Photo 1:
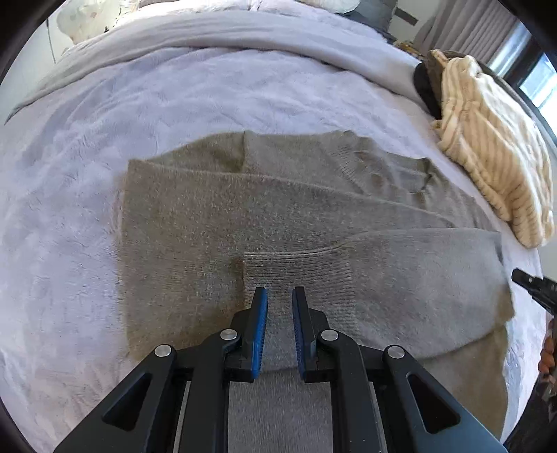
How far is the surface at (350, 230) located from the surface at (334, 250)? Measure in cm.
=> Roughly 2.3 centimetres.
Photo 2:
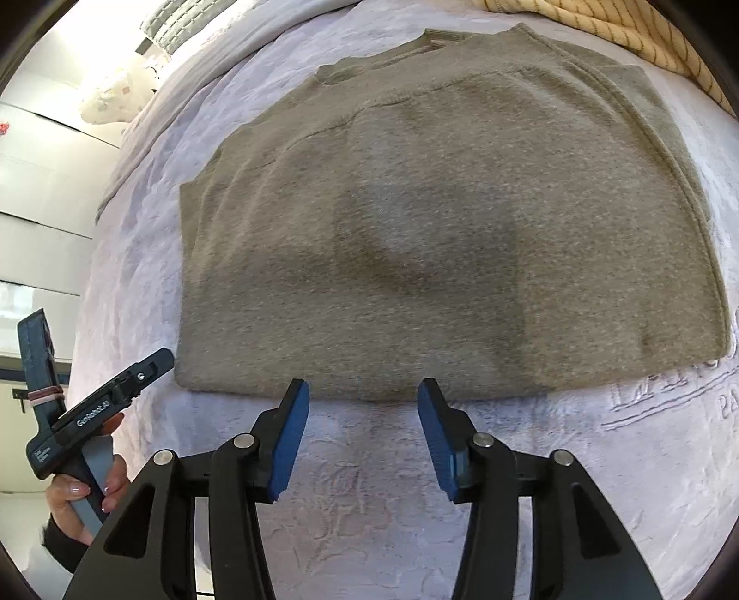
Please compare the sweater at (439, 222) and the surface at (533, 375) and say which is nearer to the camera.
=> The nearer one is the surface at (533, 375).
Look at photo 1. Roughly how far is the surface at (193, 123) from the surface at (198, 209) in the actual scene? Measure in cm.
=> I'd say 10.8 centimetres.
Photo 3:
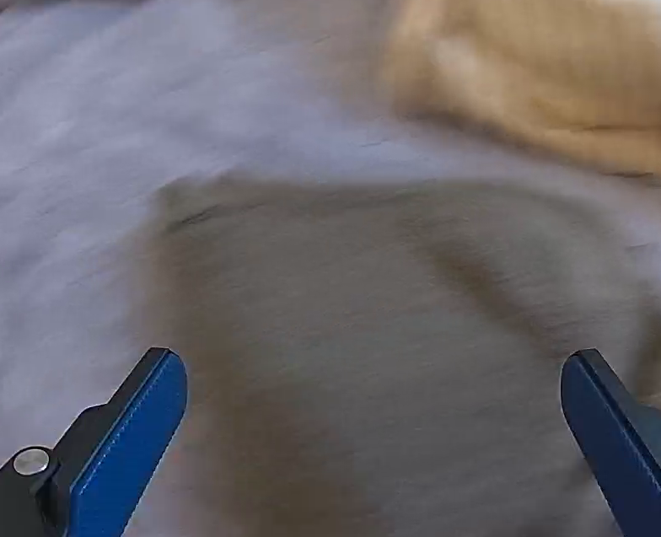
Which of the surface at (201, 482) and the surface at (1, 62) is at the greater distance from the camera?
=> The surface at (1, 62), it's more distant.
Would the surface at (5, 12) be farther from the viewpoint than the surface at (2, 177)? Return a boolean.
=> true
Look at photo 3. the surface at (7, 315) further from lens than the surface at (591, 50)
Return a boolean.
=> false
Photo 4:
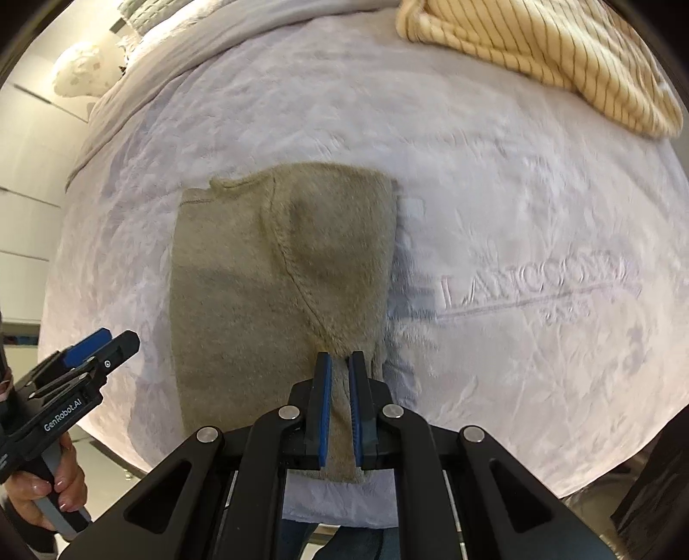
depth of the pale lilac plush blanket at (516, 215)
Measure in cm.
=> Maybe 16.8 centimetres.
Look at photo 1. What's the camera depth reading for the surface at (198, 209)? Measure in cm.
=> Looks like 15.1 centimetres.
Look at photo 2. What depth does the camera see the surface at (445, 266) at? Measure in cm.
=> The camera is 13.6 centimetres from the surface at (445, 266).
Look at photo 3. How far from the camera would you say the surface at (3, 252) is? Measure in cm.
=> Its depth is about 25.1 centimetres.
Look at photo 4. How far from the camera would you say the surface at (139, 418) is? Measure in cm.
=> Its depth is about 25.0 centimetres.
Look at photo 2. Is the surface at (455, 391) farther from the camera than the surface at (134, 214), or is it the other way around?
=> The surface at (134, 214), I'd say.
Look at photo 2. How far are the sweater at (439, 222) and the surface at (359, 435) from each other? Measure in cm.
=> Roughly 12.1 centimetres.
